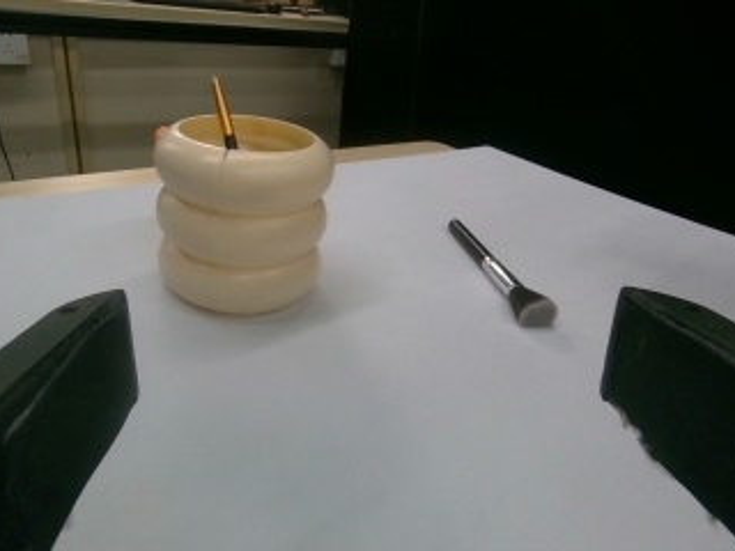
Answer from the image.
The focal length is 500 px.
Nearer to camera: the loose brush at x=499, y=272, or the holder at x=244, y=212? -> the holder
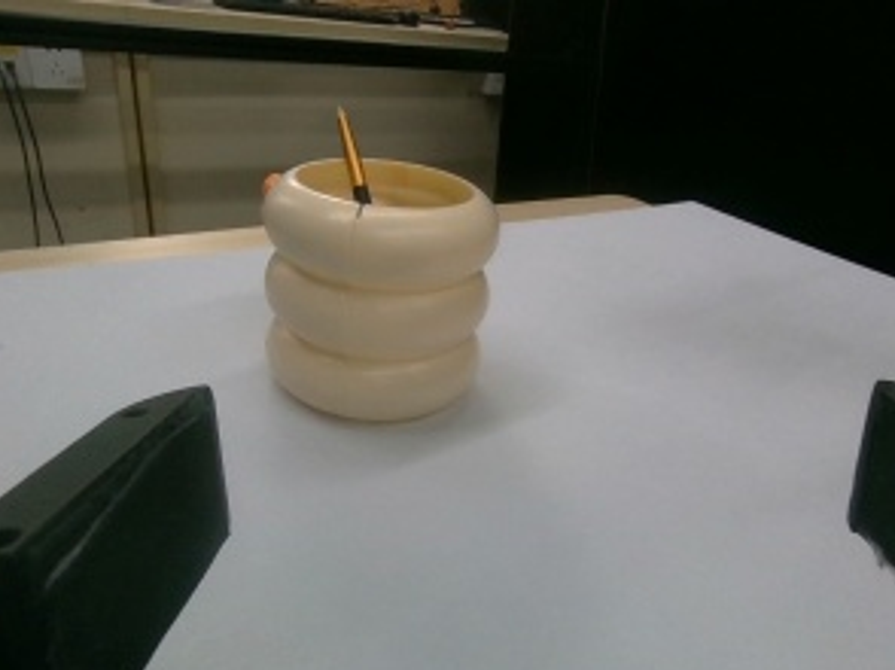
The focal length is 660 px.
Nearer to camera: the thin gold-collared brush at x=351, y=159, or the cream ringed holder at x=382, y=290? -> the cream ringed holder
